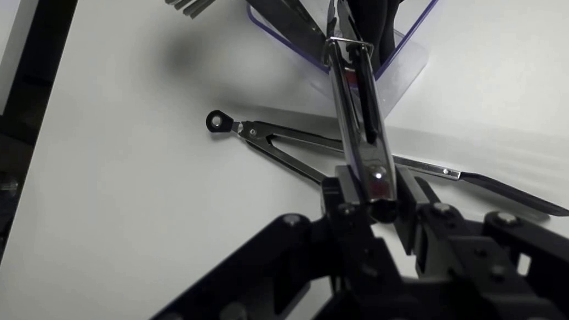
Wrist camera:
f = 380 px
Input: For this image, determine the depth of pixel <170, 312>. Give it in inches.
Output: Roughly 3.4in from the viewpoint.
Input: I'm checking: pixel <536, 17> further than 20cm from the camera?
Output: yes
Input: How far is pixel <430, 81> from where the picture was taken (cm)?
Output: Pixel <430, 81> sits about 36.9cm away.
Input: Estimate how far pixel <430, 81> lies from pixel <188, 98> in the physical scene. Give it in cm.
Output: About 27.2cm, straight-line.
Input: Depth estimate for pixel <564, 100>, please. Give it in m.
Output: 0.333m or so.
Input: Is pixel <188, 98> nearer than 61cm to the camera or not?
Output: yes
